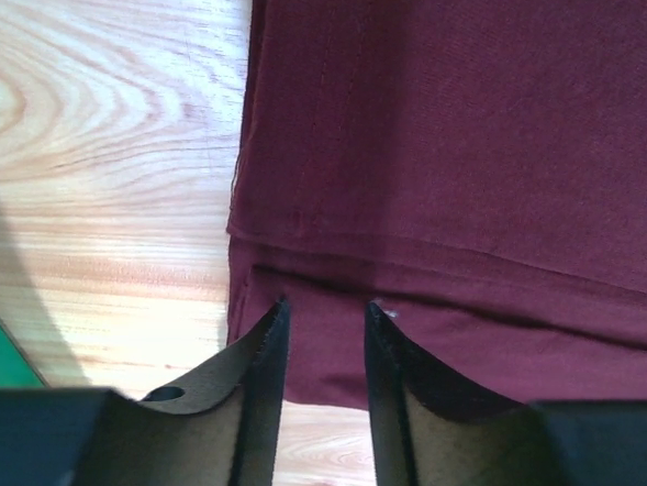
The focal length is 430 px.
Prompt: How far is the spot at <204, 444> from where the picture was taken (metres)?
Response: It's roughly 0.049 metres from the lens.

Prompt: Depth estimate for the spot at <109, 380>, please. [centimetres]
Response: About 20.8 centimetres from the camera.

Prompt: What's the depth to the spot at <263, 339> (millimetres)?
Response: Depth: 105 millimetres.

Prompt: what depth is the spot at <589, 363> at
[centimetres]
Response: About 16.6 centimetres from the camera.

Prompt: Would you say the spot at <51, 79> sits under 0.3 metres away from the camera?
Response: Yes.

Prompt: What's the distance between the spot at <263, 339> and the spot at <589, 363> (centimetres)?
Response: My estimate is 13.7 centimetres.

